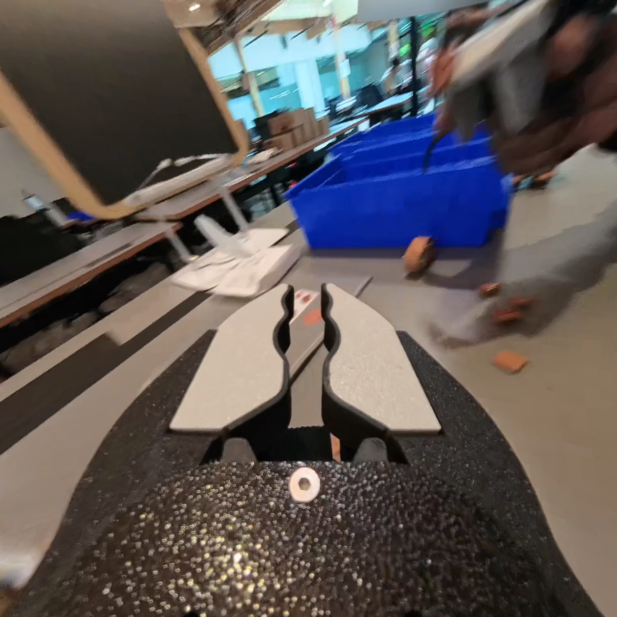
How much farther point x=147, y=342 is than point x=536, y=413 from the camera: 20.4 centimetres.
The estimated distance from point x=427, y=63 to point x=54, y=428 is 346.6 centimetres.
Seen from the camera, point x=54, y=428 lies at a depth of 29.3 centimetres.
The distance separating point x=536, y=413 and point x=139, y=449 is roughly 22.5 centimetres.
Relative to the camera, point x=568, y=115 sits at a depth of 18.6 centimetres.
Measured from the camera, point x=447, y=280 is 29.9 centimetres away.
